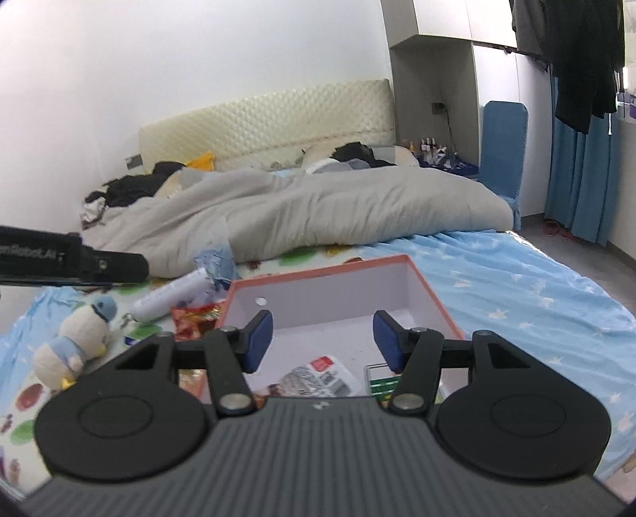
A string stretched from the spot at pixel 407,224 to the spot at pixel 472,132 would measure 1.29 m.
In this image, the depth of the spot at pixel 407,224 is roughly 0.76 m.
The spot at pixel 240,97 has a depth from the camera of 1.79 m.
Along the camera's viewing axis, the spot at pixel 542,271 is 0.54 m out.
